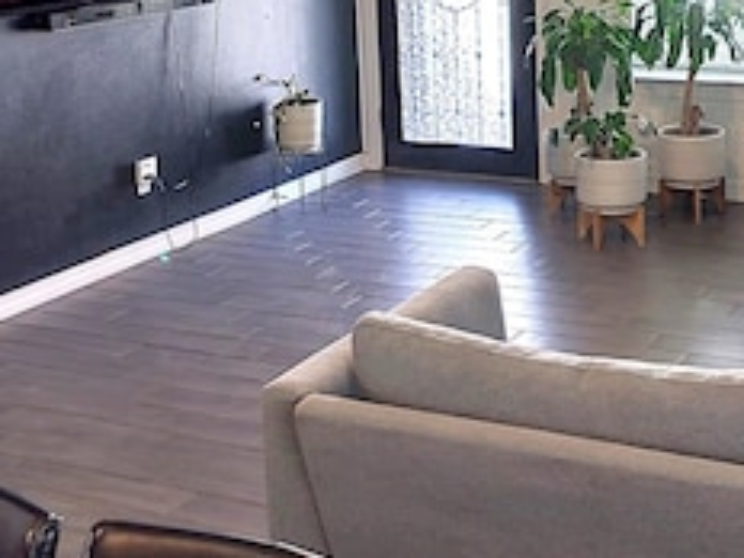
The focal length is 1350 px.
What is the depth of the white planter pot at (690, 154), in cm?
613.7
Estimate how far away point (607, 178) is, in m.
5.852
